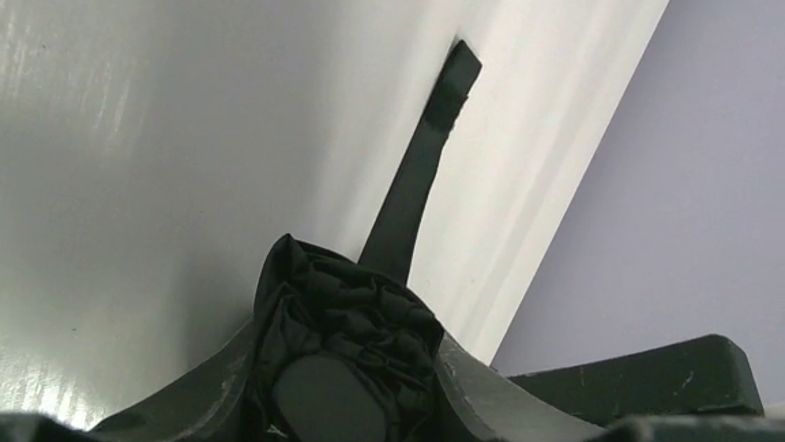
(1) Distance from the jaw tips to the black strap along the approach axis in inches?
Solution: 4.2 inches.
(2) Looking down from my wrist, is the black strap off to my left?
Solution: No.
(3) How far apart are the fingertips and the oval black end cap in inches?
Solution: 2.2 inches.
